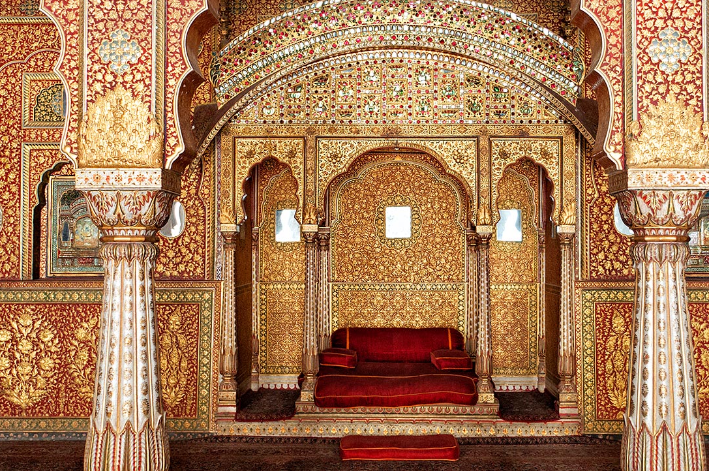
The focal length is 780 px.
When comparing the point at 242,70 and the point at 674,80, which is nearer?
the point at 674,80

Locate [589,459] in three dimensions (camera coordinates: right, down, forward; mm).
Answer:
(1957, 1862, 6487)

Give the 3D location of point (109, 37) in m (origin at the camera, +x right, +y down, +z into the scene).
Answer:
(-1.28, -1.04, 4.12)

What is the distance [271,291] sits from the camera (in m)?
9.14

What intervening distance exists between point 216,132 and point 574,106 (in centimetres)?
340

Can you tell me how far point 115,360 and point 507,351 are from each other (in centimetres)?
571

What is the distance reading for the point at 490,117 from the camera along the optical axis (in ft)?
25.6

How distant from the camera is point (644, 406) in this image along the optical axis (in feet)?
13.0

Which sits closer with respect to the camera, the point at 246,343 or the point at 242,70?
the point at 242,70

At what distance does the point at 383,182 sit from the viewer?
9048 mm

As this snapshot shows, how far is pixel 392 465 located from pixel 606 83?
3.71 meters

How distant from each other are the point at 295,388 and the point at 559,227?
11.8 feet

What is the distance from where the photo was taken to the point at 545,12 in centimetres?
724

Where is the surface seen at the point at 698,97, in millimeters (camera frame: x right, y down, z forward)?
(1775, -712, 3932)

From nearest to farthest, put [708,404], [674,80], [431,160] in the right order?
[674,80], [708,404], [431,160]

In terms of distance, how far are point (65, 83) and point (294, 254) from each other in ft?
17.1

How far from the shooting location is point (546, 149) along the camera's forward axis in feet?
25.2

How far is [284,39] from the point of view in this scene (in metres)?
7.34

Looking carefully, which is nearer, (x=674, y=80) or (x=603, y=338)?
(x=674, y=80)

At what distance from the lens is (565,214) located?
24.2 ft

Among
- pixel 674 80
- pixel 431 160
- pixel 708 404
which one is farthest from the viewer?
pixel 431 160

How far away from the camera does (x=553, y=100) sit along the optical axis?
23.6 ft

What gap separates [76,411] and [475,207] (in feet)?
13.8
